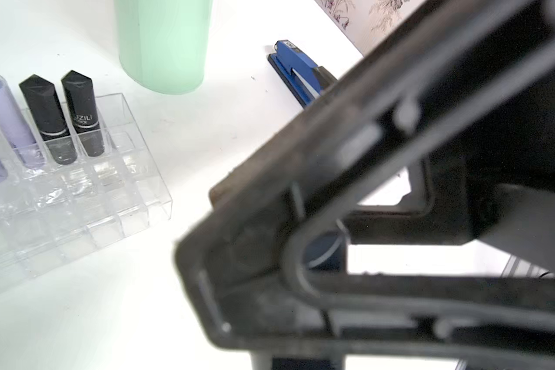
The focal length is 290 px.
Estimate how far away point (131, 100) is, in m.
0.361
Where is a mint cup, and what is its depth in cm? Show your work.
Position in the image: (163, 30)
Edge pixels: (117, 32), (208, 32)
Apparent size = 208 - 117 = 91 px
True size ~ 10.2 cm
Depth = focal length * true size / apparent size = 290 * 10.2 / 91 = 32.5 cm
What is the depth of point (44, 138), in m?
0.241
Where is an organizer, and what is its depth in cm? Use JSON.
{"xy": [69, 223], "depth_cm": 27.5}
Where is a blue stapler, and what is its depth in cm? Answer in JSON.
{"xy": [295, 69], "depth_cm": 47.2}
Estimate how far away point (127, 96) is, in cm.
36.0
